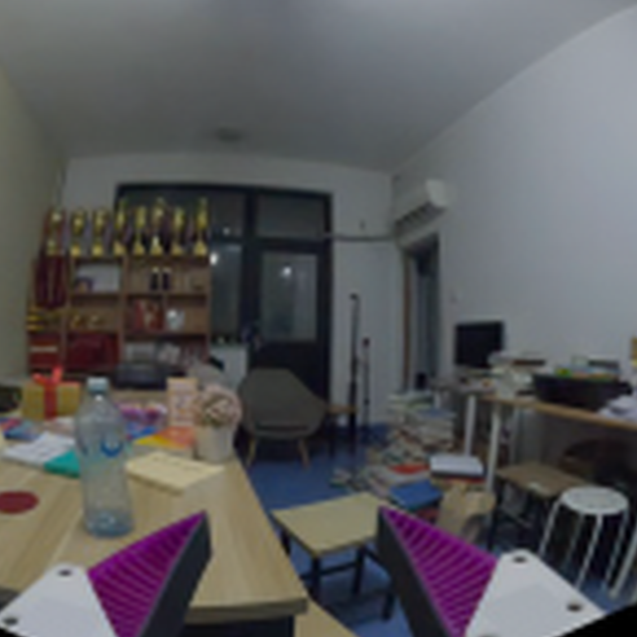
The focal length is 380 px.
Check if the spot at (182, 375) is closer to camera than the spot at (287, 164). Yes or no? yes
Is the distance from the camera to the spot at (191, 230) smaller than the distance from the camera to the spot at (481, 81)? Yes or no? no
Check if the spot at (235, 375) is closer to camera than the spot at (393, 454). Yes or no? no
Depth reading at the spot at (6, 340)? about 8.1 feet
